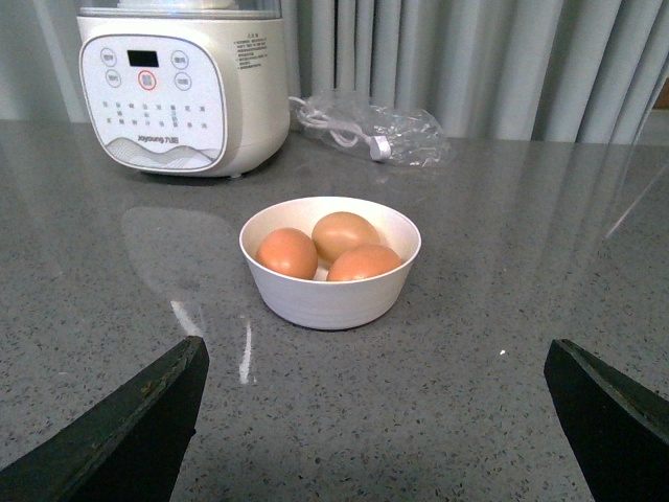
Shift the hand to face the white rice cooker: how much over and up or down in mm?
left 155 millimeters, up 16 millimeters
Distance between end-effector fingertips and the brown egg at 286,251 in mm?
175 millimeters
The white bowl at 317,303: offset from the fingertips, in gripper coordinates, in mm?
left 19 millimeters, down 75 millimeters, forward 120 millimeters
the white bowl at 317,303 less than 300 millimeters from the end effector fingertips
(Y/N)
Y
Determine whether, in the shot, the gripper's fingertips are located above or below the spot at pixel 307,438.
above
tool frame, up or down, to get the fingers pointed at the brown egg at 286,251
down
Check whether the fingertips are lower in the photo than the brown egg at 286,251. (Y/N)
Y
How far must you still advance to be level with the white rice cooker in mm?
356 millimeters
